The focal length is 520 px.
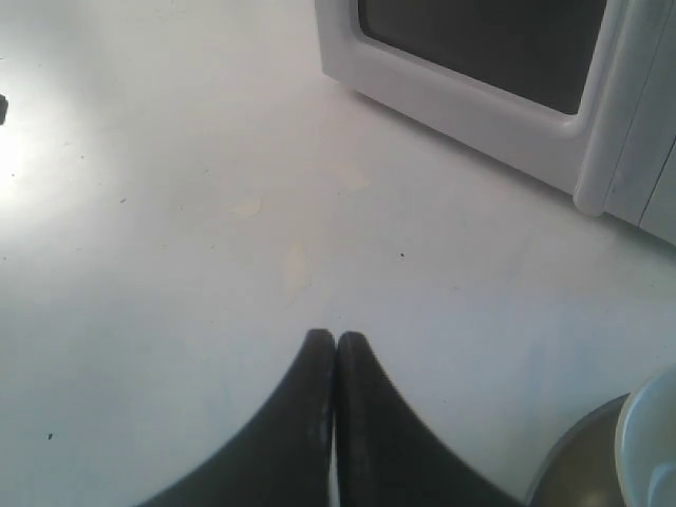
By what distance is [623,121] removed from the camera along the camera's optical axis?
310mm

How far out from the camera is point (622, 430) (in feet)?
0.765

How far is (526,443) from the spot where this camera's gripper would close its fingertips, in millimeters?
205

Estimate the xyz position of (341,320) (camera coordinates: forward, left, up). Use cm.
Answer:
(35.2, -0.4, -5.9)

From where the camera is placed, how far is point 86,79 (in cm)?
68.5

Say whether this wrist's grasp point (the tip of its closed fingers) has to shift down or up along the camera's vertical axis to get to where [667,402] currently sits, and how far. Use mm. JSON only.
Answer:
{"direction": "down", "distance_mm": 49}

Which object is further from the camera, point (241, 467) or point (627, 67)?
point (627, 67)

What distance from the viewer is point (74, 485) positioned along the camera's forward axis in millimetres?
289

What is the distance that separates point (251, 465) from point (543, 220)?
37.9 centimetres

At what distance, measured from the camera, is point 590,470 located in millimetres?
251

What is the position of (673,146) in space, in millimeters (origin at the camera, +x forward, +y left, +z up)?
(311, -199, 52)

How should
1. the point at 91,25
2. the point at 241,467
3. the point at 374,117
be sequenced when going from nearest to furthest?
the point at 241,467
the point at 374,117
the point at 91,25

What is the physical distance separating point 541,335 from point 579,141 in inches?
5.34

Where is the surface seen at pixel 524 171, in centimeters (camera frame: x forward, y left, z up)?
(41.7, -15.0, 4.9)

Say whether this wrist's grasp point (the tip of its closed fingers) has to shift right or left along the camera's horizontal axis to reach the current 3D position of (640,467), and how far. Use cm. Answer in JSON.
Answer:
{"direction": "right", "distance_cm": 14.3}

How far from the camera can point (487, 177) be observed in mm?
448

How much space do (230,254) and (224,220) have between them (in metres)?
0.044

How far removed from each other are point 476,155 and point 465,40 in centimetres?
10.8

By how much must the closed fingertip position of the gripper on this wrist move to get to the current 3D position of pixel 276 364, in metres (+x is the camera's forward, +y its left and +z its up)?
(0.211, 0.038, -0.052)

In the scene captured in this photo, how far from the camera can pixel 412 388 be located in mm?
310

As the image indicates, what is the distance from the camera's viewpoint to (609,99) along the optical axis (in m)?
0.303

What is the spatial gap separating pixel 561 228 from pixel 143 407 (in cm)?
31.6

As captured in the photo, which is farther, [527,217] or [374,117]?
[374,117]

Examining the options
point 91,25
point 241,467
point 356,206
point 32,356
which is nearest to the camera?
point 241,467

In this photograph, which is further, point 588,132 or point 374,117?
point 374,117

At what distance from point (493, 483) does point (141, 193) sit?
37.6 cm

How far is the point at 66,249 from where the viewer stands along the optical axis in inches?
17.17
